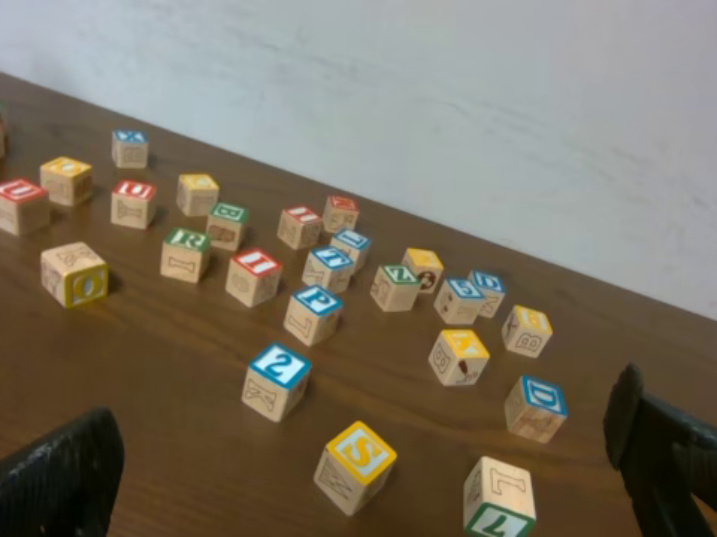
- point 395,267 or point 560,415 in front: point 560,415
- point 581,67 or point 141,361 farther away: point 581,67
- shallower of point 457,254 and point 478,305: point 478,305
